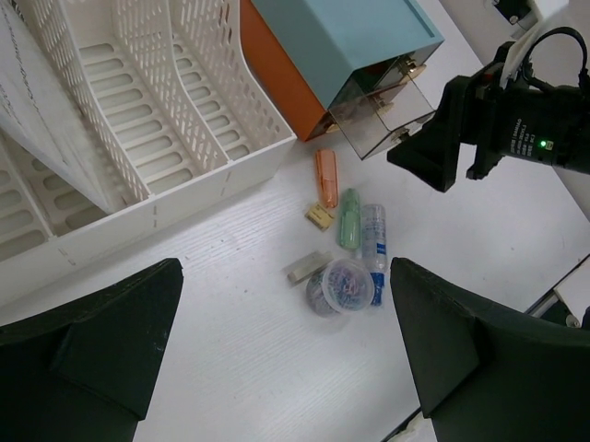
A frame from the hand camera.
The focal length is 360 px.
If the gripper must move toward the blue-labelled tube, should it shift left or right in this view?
Right.

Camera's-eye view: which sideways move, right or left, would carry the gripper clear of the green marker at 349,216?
Left.

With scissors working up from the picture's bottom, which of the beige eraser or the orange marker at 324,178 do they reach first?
The beige eraser.

